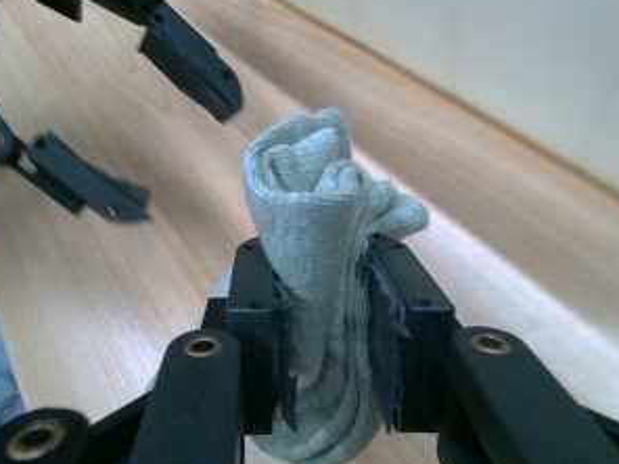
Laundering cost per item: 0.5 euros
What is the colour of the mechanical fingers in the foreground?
Black

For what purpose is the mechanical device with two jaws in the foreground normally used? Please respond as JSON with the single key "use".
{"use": "grasping and holding objects"}

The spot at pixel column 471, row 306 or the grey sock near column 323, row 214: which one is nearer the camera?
The grey sock near column 323, row 214

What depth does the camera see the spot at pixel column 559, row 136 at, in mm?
165 mm

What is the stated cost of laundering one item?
The stated cost of laundering one item is 0.5 euros.

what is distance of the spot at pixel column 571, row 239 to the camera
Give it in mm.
162 mm

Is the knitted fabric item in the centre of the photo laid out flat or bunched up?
The knitted fabric item is bunched up.

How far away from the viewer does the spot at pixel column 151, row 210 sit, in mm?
212 mm

